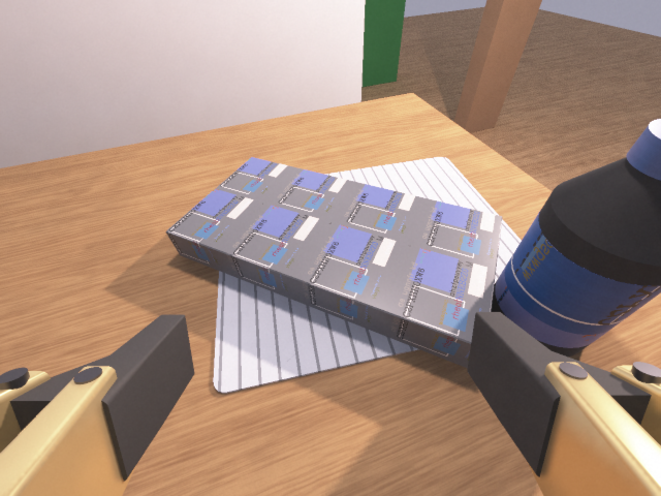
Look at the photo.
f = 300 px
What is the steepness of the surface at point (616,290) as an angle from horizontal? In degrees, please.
90 degrees.

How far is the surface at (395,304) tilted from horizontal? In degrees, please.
0 degrees.

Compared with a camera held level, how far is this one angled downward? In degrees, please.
48 degrees.

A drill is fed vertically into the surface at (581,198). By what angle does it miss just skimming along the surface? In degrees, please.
35 degrees.

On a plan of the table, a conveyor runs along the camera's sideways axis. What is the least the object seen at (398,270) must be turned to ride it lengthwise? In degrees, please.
25 degrees.

